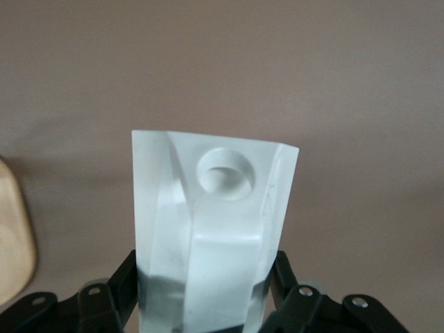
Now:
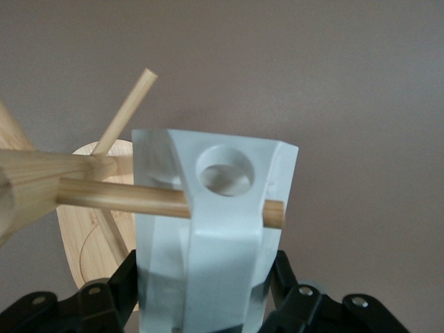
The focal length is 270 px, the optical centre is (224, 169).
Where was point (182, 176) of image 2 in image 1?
moved
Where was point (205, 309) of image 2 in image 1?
moved
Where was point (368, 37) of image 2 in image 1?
[271, 46]
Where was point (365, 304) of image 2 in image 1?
on the gripper
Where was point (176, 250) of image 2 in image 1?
moved
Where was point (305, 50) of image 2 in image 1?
[189, 60]
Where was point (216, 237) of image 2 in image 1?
moved
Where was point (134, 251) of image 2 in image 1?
on the gripper
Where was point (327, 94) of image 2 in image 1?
[213, 107]
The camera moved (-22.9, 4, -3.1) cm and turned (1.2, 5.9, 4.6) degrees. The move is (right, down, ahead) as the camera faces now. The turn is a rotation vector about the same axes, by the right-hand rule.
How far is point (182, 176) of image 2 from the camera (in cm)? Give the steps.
Match in image 1: it moved, so can't triangulate
Estimated depth ≈ 10.5 cm
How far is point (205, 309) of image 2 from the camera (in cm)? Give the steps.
Match in image 1: it moved, so can't triangulate
Estimated depth ≈ 11.0 cm
